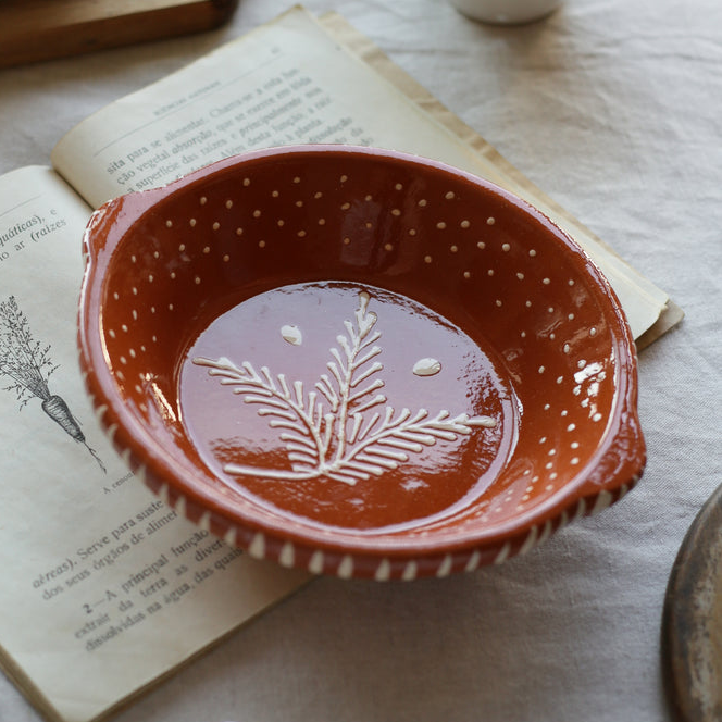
| est. distance pixel x=8, y=618 to the terracotta bowl at x=360, y=361 | 124 mm |
| spatial distance pixel x=554, y=312 to pixel x=318, y=176 | 79 mm |
| the terracotta bowl at x=360, y=361 depth | 521 mm |
| pixel x=252, y=34 z-depth | 606 mm |
| depth to pixel x=8, y=618 | 484 mm |
| depth reading for pixel x=554, y=312 | 512 mm |
| pixel x=318, y=176 z distance from camera | 530 mm |
